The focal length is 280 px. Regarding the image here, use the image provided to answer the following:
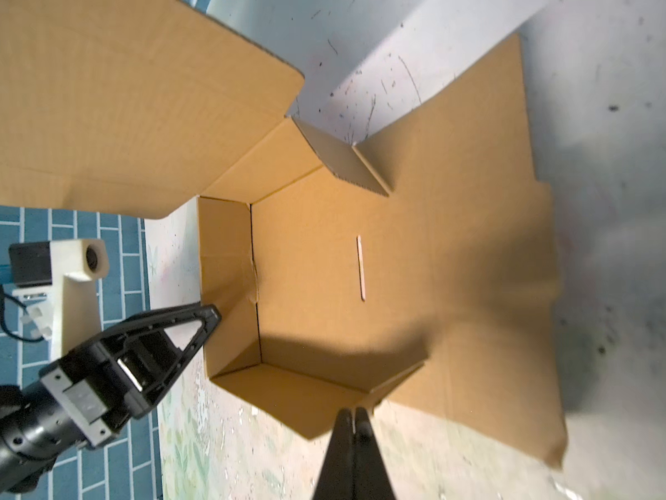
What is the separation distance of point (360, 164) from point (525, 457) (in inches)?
6.09

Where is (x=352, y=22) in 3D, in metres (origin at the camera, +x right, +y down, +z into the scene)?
(0.013, -0.142, 0.193)

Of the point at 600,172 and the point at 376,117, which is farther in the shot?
the point at 376,117

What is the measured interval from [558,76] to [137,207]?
29.0cm

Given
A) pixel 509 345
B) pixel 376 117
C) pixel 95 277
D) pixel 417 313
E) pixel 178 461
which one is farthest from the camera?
pixel 178 461

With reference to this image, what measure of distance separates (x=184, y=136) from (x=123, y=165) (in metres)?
0.05

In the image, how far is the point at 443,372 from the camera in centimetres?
13.8

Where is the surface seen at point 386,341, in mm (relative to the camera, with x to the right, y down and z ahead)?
(32, 51, 164)

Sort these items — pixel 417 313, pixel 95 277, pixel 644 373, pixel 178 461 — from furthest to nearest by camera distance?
pixel 178 461, pixel 95 277, pixel 417 313, pixel 644 373

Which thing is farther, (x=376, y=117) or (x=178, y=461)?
(x=178, y=461)

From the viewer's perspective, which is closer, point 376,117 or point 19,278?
point 376,117

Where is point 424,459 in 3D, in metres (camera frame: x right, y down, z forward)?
(0.050, 0.105, 0.146)

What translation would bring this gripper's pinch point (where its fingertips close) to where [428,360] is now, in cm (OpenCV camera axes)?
(4.6, 0.0, 5.1)

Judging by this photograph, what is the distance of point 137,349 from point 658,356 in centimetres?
29.3

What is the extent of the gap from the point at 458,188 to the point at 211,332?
8.60 inches

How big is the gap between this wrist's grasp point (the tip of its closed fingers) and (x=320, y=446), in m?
0.15

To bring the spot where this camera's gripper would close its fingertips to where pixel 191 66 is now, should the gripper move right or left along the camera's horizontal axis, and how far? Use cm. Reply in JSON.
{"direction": "left", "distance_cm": 5.7}

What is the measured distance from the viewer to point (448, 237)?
0.14 meters

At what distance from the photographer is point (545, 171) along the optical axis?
10.9cm

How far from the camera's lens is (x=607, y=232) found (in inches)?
3.73

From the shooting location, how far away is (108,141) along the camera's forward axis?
0.494 feet

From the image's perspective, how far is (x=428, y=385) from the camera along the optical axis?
144mm

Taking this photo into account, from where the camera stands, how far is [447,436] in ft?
0.45

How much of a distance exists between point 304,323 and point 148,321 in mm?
123

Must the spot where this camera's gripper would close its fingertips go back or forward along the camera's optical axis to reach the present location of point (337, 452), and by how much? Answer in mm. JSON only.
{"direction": "back", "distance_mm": 22}

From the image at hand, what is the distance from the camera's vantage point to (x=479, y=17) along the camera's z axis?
13.0 cm

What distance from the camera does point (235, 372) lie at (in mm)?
254
